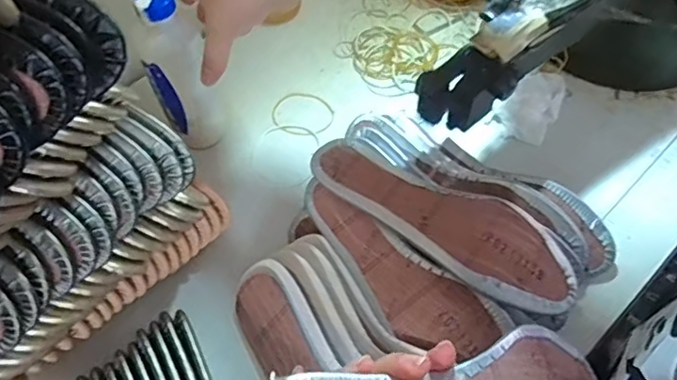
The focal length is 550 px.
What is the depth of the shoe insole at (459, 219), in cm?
44.7
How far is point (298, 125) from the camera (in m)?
0.60
